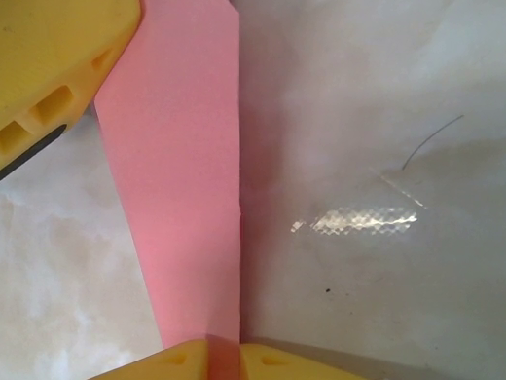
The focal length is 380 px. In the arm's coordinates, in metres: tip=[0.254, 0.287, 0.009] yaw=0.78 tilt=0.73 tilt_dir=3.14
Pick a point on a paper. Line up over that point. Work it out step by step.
Paper: at (186, 170)
Going straight down, the gripper lands at: (226, 357)
Error right in the image: about -0.008 m
Error up in the image: about 0.046 m
Image right, in the arm's axes = (cos(yaw), sin(yaw)) = (cos(0.78), sin(0.78)) = (0.711, 0.703)
Image up, in the arm's axes = (-sin(yaw), cos(yaw)) = (-0.703, 0.711)
Move = error right * image right + error up * image up = -0.008 * (0.711, 0.703) + 0.046 * (-0.703, 0.711) = (-0.038, 0.027) m
Target = tip + move = (0.254, 0.287) + (-0.038, 0.027) = (0.216, 0.314) m
Length of the move = sqrt((-0.038)^2 + 0.027^2) = 0.047 m
Lined up to begin with (within 0.02 m)? 0.047 >= 0.02, so no
